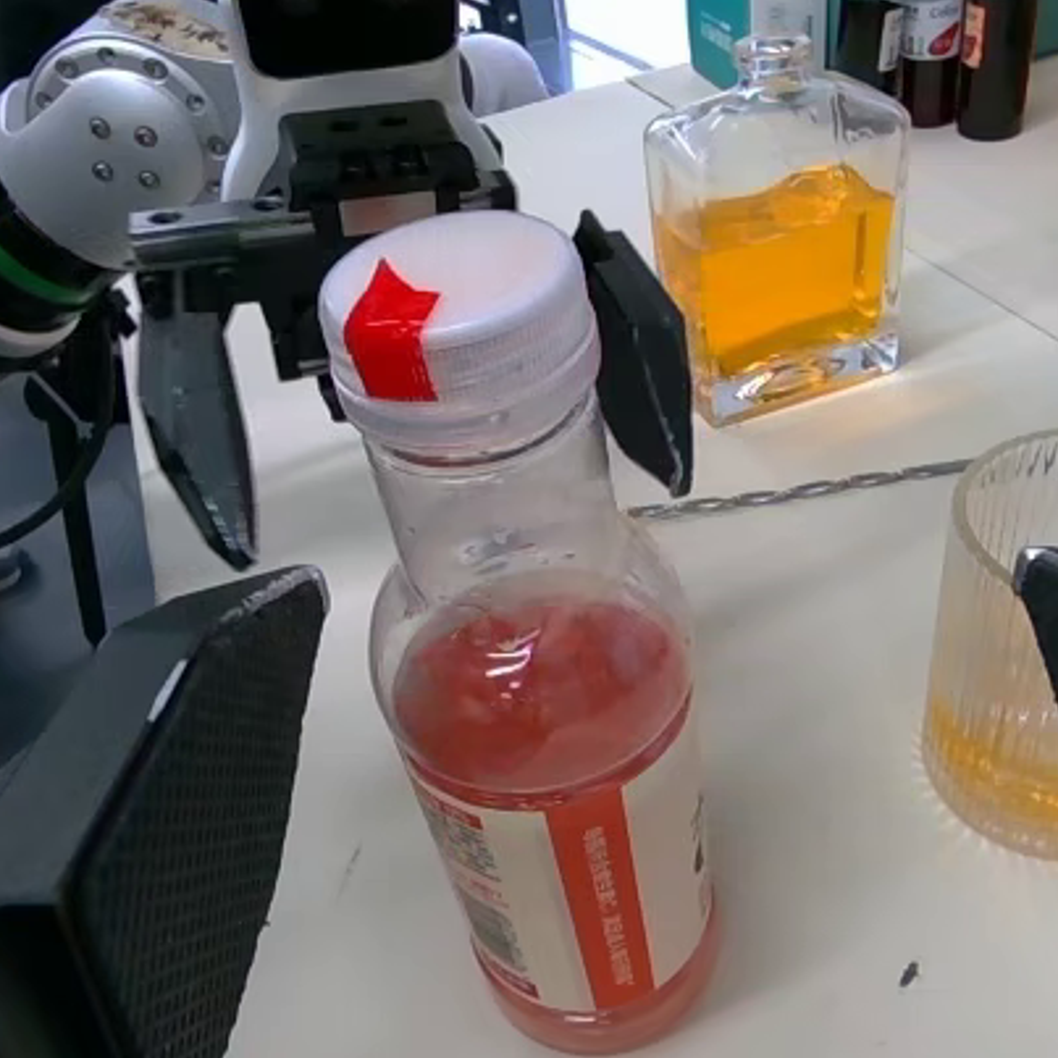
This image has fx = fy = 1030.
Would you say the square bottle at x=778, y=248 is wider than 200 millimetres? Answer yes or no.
no
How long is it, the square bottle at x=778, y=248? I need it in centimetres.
14.4 centimetres
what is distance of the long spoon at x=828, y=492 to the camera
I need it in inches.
15.4 inches
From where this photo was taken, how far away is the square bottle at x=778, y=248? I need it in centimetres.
39.1 centimetres
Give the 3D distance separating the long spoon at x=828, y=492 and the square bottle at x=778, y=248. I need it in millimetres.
94 millimetres
